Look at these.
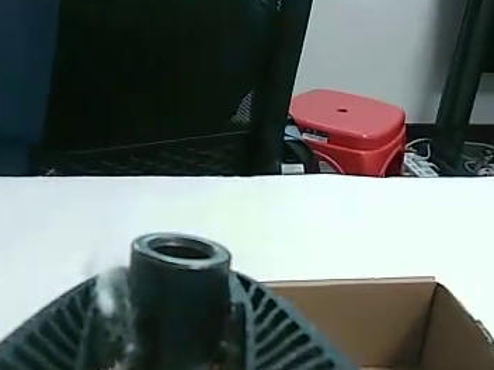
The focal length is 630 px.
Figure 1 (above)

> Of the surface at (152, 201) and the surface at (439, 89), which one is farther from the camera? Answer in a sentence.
That's the surface at (439, 89).
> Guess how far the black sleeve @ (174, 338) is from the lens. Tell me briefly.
Somewhere near 0.123 m.
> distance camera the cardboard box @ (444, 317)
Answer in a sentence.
It's 0.309 m away.
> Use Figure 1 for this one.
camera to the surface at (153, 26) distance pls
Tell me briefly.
Around 0.647 m.
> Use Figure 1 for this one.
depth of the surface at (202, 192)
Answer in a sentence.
I'd estimate 0.496 m.
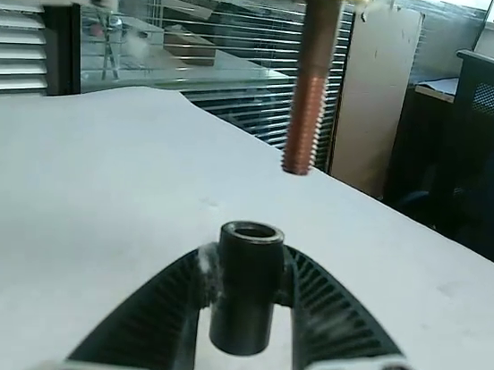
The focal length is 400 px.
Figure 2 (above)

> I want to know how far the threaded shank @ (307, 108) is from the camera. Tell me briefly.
About 0.113 m from the camera.
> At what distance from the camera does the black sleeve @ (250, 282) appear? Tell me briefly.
Somewhere near 0.121 m.
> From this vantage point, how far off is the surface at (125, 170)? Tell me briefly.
0.433 m.
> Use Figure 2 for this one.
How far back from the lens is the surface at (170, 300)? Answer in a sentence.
I'd say 0.105 m.
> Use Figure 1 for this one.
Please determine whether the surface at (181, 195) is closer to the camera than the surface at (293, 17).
Yes
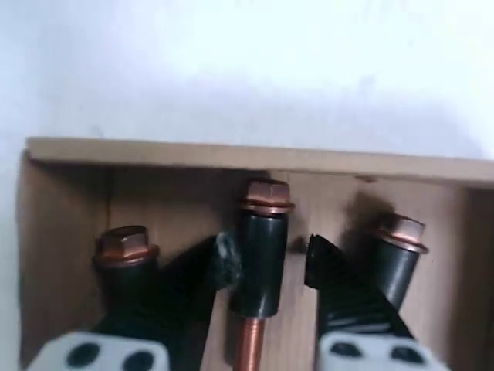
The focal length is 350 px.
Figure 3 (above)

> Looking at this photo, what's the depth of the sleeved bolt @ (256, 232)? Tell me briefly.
Depth: 0.119 m.
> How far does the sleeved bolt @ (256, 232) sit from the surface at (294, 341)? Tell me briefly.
Roughly 0.054 m in a straight line.
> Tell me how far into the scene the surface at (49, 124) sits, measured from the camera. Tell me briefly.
Maybe 0.126 m.
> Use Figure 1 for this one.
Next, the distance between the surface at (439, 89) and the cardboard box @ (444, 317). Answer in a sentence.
It comes to 3.036 m.
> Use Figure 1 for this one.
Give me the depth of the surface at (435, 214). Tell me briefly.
Close to 0.503 m.
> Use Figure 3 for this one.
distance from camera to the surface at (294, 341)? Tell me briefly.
Around 0.141 m.
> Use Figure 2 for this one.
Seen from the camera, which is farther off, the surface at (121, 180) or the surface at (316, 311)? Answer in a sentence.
I'd go with the surface at (121, 180).
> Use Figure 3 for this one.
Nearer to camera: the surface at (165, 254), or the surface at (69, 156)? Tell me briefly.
the surface at (69, 156)
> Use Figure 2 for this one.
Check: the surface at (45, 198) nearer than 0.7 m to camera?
Yes
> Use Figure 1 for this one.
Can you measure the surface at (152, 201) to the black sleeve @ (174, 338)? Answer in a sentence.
I'd say 0.358 m.
